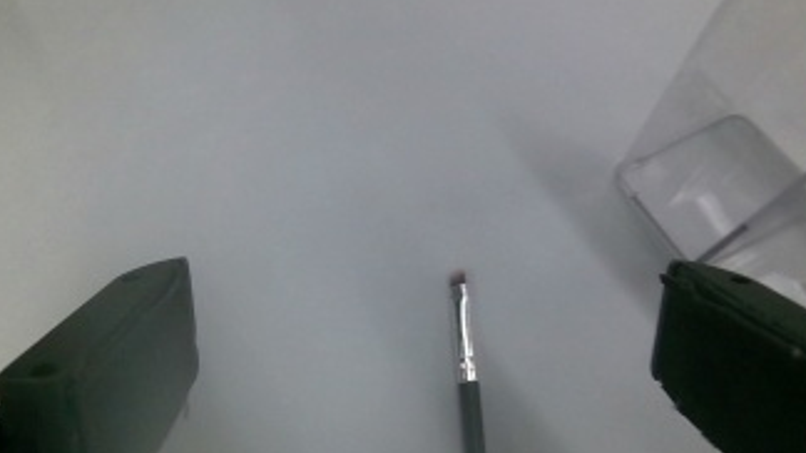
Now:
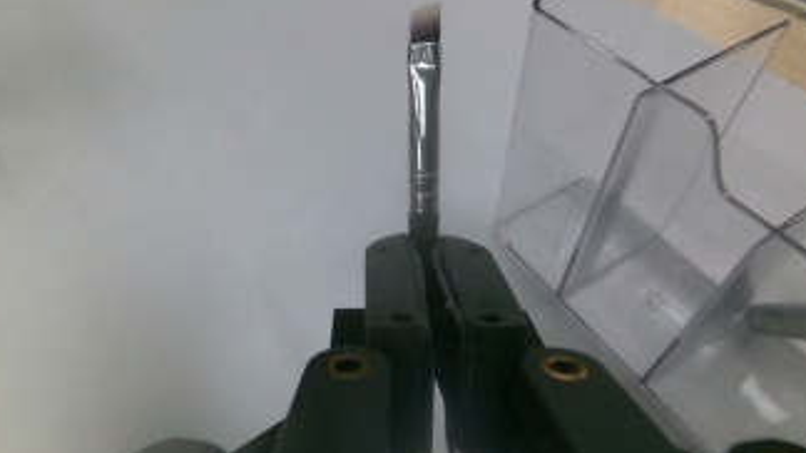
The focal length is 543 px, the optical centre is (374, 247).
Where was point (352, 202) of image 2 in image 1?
[442, 121]
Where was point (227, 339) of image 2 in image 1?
[295, 281]
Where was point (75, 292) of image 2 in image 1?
[122, 207]
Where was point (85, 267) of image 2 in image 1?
[131, 178]
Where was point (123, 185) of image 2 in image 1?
[171, 77]
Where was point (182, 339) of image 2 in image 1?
[244, 276]
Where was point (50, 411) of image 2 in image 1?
hidden
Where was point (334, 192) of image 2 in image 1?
[422, 107]
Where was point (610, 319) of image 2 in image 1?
hidden
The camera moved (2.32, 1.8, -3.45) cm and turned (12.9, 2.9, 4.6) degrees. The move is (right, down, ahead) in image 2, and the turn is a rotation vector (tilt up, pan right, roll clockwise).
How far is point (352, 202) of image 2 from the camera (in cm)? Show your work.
Same point in image 1: (442, 121)
Lens distortion: small
Corrected for the turn = (442, 121) rotated by (-12.9, -2.9, -4.6) degrees = (408, 242)
Shift in x = 408 - 352 = 56 px
Pixels from centre = 408 - 374 = 34 px
Depth = (focal length * move right - pixels from centre * move ahead) / shift = (543 * 2.32 - 34 * (-3.45)) / 56 = (1259.76 - (-117.3)) / 56 = 1377.06 / 56 = 24.6 cm
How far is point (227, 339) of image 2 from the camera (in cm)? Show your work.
Same point in image 1: (295, 281)
Lens distortion: small
Corrected for the turn = (295, 281) rotated by (-12.9, -2.9, -4.6) degrees = (271, 416)
Shift in y = 416 - 339 = 77 px
Pixels from centre = 416 - 247 = 169 px
Depth = (focal length * move down - pixels from centre * move ahead) / shift = (543 * 1.8 - 169 * (-3.45)) / 77 = (977.4 - (-583.05)) / 77 = 1560.45 / 77 = 20.3 cm
